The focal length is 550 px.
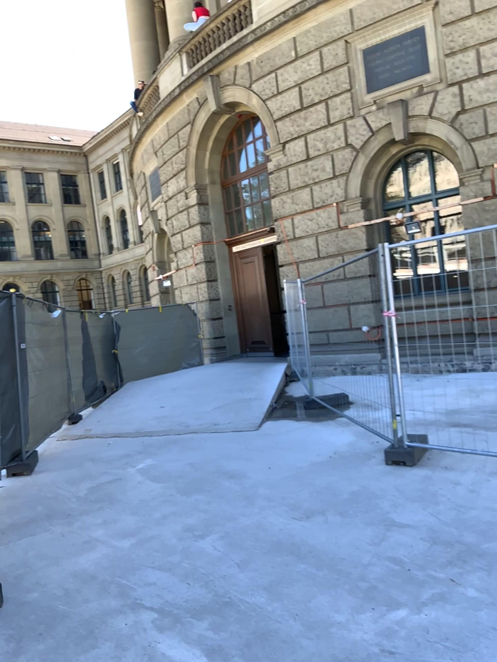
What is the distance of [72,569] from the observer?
336 cm

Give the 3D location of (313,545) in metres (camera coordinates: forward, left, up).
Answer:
(3.36, -0.39, -1.31)

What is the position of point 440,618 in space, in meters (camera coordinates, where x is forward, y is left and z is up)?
(2.47, -0.85, -1.29)

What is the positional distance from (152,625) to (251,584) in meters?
0.56

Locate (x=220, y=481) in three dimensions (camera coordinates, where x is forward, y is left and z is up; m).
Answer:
(4.85, 0.26, -1.33)

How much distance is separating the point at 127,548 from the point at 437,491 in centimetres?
224

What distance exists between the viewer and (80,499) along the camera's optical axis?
470cm

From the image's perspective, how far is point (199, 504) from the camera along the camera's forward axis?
4.32 metres

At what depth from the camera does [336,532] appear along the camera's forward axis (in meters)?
3.52

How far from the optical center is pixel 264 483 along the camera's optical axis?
15.3 ft

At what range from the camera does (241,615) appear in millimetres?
2648

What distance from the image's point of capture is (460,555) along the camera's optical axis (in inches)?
120

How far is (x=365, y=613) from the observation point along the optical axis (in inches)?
101

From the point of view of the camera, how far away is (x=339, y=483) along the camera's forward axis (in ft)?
14.7
